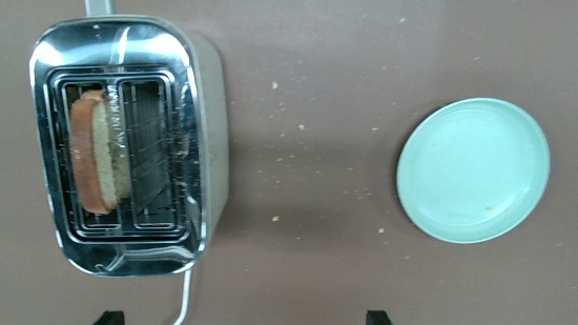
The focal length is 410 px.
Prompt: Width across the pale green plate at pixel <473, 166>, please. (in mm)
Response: 200 mm.

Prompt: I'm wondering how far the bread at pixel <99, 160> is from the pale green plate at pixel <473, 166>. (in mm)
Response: 471 mm.

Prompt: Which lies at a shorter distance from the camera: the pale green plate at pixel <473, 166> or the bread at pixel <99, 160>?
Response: The bread.

